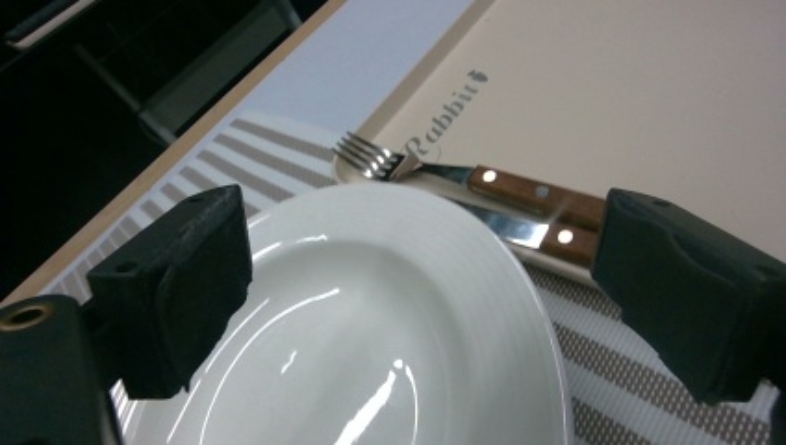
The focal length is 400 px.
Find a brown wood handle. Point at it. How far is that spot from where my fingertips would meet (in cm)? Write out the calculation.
Where the fingertips would meet: at (428, 229), depth: about 11.2 cm
Brown wood handle: at (573, 208), depth: about 17.3 cm
Forward = object depth - fingertip depth = 17.3 - 11.2 = 6.1 cm
Right of the fingertips: about 6.8 cm
Down from the fingertips: about -0.8 cm
Total distance = sqrt(forward^2 + right^2 + down^2) = sqrt(6.1^2 + 6.8^2 + (-0.8)^2) = 9.2 cm
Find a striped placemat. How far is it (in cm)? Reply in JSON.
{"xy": [634, 405], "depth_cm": 13.6}
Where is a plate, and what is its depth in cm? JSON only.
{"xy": [386, 347], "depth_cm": 17.8}
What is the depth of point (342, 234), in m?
0.200
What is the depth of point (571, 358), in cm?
15.2
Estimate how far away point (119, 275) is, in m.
0.062
